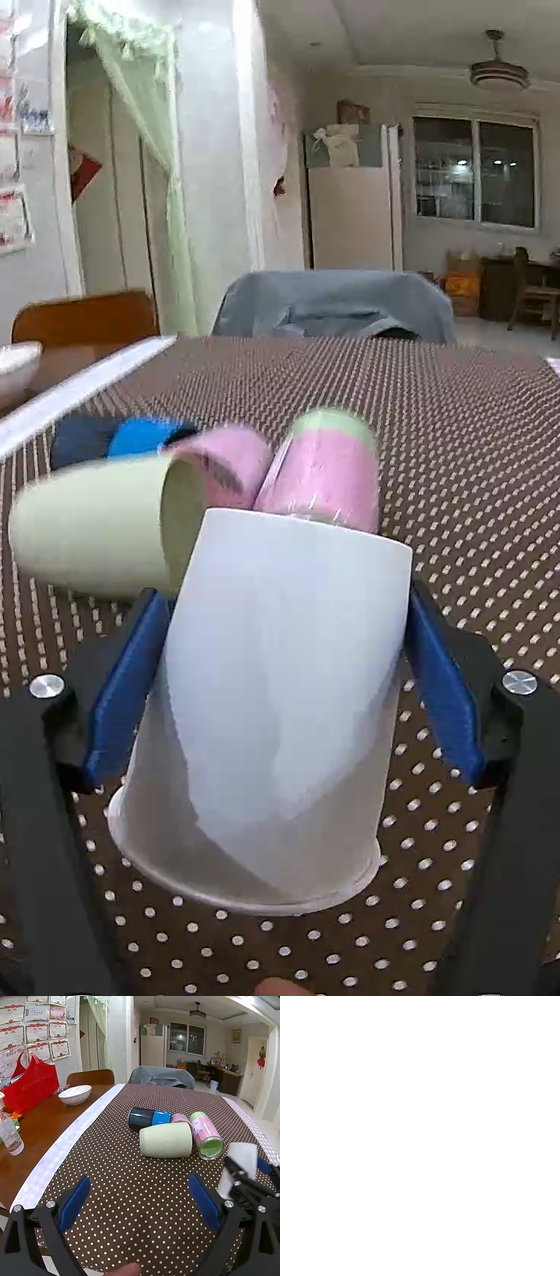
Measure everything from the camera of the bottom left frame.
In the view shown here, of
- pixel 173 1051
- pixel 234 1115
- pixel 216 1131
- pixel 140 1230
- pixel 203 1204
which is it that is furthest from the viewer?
pixel 173 1051

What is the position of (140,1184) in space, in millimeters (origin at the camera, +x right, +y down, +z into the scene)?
(1, 93, 244)

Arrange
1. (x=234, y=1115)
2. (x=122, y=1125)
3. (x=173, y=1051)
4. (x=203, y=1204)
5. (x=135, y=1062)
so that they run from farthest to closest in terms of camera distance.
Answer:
(x=173, y=1051), (x=135, y=1062), (x=234, y=1115), (x=122, y=1125), (x=203, y=1204)

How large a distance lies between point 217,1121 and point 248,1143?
146mm

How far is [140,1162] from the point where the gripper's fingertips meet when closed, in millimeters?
160

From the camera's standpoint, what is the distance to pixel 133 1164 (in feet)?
0.93

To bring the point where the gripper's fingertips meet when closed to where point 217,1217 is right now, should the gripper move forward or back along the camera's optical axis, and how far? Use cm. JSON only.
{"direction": "back", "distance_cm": 7.1}

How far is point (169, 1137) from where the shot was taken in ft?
0.85

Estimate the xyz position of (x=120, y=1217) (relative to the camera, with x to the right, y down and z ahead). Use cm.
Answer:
(-3.2, 13.5, 18.8)

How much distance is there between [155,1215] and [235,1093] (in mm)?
4425

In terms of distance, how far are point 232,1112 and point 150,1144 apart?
50.3 cm

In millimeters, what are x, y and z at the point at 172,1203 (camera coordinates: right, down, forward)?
(57, 119, 207)

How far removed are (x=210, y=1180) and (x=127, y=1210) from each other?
182 millimetres

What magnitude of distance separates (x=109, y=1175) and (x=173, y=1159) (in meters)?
0.15

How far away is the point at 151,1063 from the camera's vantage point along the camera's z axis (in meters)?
3.44

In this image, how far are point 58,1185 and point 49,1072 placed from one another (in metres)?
0.81

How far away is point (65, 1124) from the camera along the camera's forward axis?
41.8 cm

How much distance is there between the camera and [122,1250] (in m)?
0.14

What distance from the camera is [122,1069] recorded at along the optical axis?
2.21 metres

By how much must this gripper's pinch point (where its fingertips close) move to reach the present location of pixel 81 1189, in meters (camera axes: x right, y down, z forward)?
(-0.045, 0.003, -0.037)

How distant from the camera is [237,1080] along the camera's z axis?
292.2 centimetres

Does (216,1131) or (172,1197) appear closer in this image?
(172,1197)

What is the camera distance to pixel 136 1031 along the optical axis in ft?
7.83

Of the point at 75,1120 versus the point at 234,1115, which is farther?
the point at 234,1115

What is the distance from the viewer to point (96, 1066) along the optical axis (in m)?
2.08

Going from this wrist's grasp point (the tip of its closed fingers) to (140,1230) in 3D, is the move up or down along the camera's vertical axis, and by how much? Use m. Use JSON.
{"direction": "down", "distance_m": 0.108}

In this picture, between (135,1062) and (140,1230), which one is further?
(135,1062)
